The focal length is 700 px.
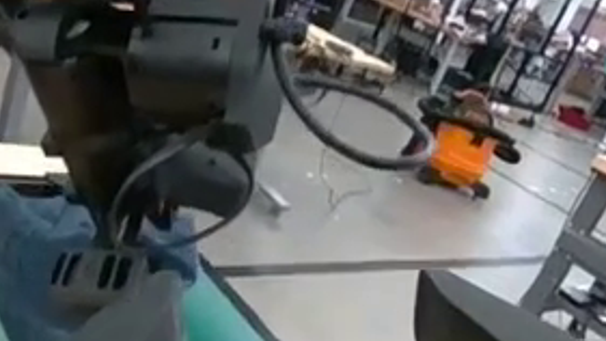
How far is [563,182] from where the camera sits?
5327 mm

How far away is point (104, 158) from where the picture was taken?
37.5 cm

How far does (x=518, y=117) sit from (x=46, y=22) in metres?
5.72

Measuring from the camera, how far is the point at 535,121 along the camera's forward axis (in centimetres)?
580.6

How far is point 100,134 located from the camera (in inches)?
14.54

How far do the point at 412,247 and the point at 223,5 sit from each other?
10.404 ft

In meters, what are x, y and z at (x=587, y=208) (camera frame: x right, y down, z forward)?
(1.019, 0.138, 2.649)

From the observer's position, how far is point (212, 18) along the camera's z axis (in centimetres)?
32.8

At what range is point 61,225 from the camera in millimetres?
469

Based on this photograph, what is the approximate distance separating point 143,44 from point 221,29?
0.04 metres

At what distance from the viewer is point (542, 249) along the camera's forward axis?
4.11m

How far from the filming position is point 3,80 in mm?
3152

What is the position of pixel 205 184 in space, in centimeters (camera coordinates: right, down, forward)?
(-5.5, 0.8, 38.8)

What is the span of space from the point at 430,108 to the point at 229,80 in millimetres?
4213

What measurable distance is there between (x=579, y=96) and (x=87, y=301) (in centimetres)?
581.2

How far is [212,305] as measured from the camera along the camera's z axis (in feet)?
1.80

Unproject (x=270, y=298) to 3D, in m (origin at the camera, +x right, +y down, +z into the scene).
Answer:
(-0.121, 0.452, 2.455)

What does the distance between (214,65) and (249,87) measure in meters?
0.02
